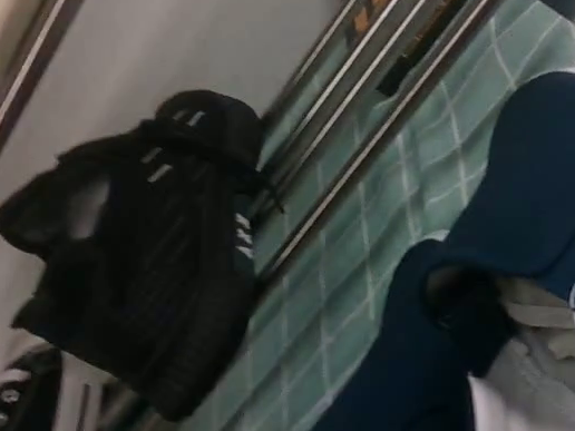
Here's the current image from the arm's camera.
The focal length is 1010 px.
Input: Quick check: how far is pixel (568, 166) from pixel (94, 80)?
[A] 37.2 cm
[B] 181.7 cm
[C] 63.1 cm
[D] 107.1 cm
Output: C
Input: Check which of pixel (110, 35) and pixel (17, 430) is farther from the camera.
[A] pixel (110, 35)
[B] pixel (17, 430)
Output: A
Input: How far from pixel (110, 35) is pixel (22, 209)?
[A] 26.5 cm
[B] 58.1 cm
[C] 278.7 cm
[D] 127.3 cm
Output: A
Input: I want the one farther from the camera, pixel (94, 80) or pixel (22, 209).
[A] pixel (22, 209)
[B] pixel (94, 80)
Output: B
Input: Can you tell me whether pixel (568, 166) or pixel (97, 417) is closer to the camera?
[A] pixel (97, 417)
[B] pixel (568, 166)
Output: B
Input: What's the camera's distance to pixel (294, 198)?
[A] 144.1 cm
[B] 76.4 cm
Output: B
Input: Give me the direct distance from pixel (17, 430) to pixel (97, 417).
[A] 3.3 cm
[B] 7.7 cm
[C] 5.1 cm
Output: C
